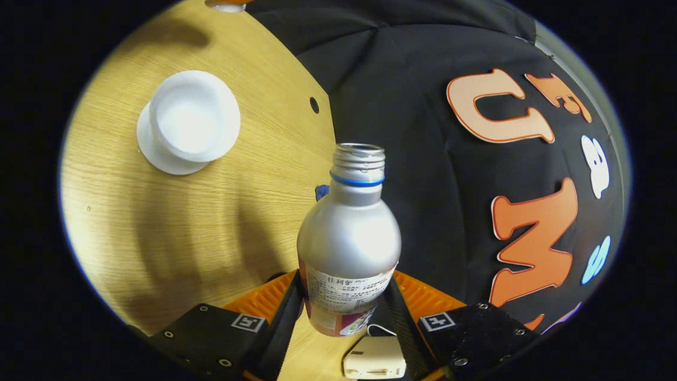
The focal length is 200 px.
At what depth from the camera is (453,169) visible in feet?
1.255

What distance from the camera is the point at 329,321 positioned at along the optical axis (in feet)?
0.366

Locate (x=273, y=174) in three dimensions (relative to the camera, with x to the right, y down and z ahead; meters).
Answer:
(-0.104, -0.028, 0.291)

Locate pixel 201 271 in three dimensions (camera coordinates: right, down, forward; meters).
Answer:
(-0.139, 0.093, 0.140)

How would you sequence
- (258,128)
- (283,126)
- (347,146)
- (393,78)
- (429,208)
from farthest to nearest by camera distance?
(393,78) > (429,208) > (283,126) > (258,128) > (347,146)

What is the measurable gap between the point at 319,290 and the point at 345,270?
0.099 feet

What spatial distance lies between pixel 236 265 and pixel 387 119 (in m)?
0.492

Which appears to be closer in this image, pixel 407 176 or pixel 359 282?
pixel 359 282

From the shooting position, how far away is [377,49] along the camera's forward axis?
0.475 meters

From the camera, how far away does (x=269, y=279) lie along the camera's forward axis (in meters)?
0.223

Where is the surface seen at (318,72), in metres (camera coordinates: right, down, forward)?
(-0.075, -0.481, 0.569)

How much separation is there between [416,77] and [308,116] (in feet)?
1.153

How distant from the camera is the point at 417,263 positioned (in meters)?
0.388

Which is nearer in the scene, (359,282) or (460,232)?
(359,282)

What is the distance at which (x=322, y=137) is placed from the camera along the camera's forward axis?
49.5cm

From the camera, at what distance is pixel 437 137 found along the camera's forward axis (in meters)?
0.409

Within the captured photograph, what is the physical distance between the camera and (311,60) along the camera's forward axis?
560mm

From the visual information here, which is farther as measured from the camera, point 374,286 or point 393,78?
point 393,78

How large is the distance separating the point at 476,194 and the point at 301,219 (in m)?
0.376

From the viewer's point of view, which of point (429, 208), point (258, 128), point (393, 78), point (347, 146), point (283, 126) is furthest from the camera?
point (393, 78)

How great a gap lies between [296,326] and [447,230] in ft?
1.211

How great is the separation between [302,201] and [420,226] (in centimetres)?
26.5

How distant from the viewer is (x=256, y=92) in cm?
27.9
